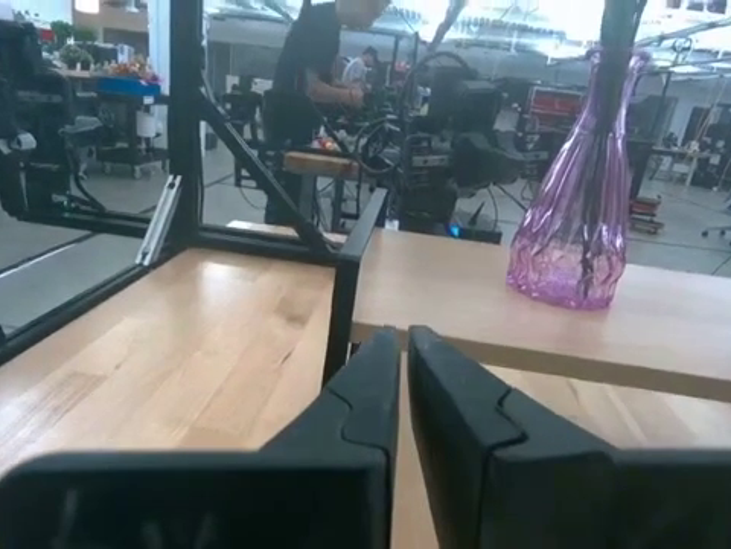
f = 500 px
- Along the viewing direction, how far away is the point at (38, 139) (cm)? Tell me briefly.
- Estimated at 73 cm.
- Checking: how far is the point at (58, 403) from my camera right now (cm)? Tell me briefly.
- Roughly 37 cm.
- what is distance of the point at (687, 436) to the camera
I need it in cm. Tell me briefly.
- 45 cm, roughly.
- What's the z-distance of the point at (622, 96) from the camera (cm)? Tell me briefly.
- Somewhere near 28 cm.
- Estimate depth: the point at (293, 284). I need it in cm. Tell me briefly.
- Roughly 67 cm.
- How far apart are the point at (687, 436) and the point at (622, 96) in real space, point to point (cm)? Tell me briefly.
- Roughly 33 cm.
- Estimate the camera's range to the point at (12, 328). I need it in cm. Tell me briefly.
- About 45 cm from the camera.
